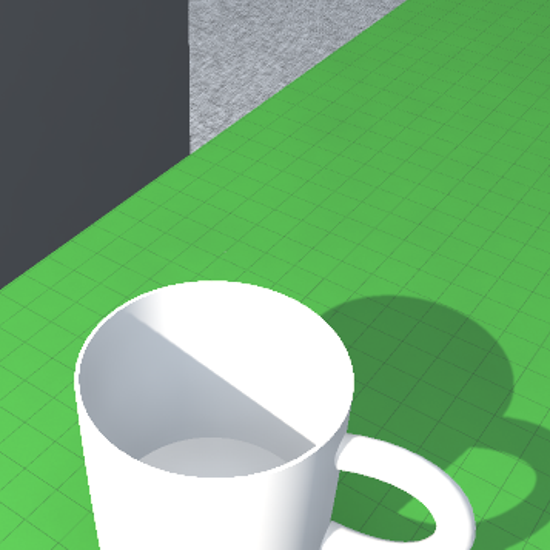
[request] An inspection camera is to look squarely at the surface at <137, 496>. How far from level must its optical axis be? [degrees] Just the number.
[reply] 1
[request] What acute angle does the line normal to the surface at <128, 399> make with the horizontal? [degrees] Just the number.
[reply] 1
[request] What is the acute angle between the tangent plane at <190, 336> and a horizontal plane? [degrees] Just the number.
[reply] 89
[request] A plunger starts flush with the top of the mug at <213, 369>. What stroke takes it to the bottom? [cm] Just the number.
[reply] 7
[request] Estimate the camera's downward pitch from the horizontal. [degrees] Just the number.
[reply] 39
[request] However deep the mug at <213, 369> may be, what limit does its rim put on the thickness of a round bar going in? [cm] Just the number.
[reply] 7
